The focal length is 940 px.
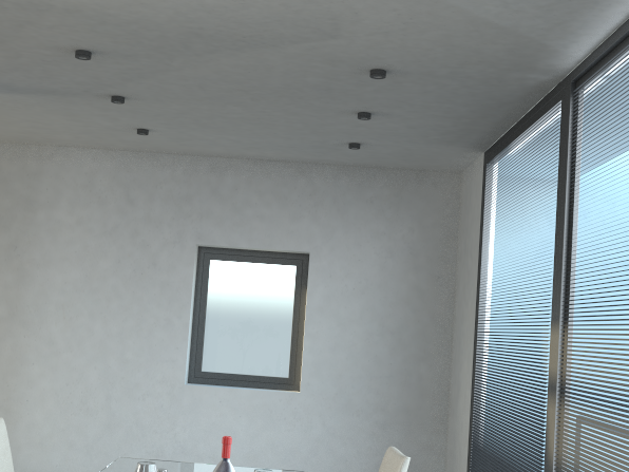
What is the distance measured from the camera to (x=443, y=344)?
7.30 metres

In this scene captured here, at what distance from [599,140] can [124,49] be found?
227cm

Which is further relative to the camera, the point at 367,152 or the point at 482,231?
the point at 367,152

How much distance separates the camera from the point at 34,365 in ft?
23.7

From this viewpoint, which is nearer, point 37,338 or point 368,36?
point 368,36

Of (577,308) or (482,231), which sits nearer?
(577,308)

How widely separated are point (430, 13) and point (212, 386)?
4182 mm

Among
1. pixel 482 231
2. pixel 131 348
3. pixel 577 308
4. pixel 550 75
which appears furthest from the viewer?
pixel 131 348

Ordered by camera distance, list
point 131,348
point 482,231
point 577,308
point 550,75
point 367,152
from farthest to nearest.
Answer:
point 131,348, point 367,152, point 482,231, point 550,75, point 577,308

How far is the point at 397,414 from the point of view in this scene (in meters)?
7.24

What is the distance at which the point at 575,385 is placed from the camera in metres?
4.05

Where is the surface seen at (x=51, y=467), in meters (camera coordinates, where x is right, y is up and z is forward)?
(-2.04, -1.79, 7.14)

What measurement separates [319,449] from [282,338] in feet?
3.02

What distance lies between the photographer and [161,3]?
3890 mm

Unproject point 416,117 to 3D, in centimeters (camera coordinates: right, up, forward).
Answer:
(61, 71, 564)

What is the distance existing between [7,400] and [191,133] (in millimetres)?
2601

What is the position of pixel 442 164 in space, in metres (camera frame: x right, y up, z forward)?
(0.96, 0.54, 7.08)

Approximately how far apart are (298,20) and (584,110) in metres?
1.35

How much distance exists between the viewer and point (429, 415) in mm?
7242

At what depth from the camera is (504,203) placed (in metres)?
5.82

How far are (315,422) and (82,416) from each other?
5.92ft

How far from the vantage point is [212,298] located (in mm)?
7508

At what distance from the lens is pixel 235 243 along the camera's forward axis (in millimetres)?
7341
